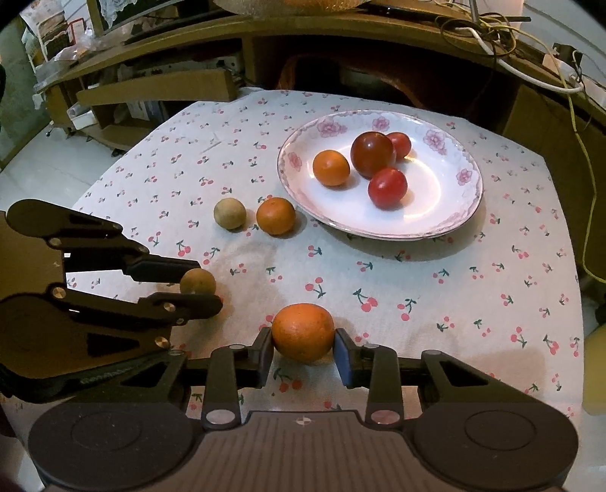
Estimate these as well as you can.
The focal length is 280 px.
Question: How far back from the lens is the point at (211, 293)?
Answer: approx. 17.7 cm

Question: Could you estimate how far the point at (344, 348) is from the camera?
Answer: approx. 10.8 cm

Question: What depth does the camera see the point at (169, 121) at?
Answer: approx. 36.9 cm

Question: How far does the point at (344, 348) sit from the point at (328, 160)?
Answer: approx. 17.0 cm

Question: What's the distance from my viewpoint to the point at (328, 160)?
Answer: approx. 22.6 cm

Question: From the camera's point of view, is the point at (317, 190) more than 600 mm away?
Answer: no

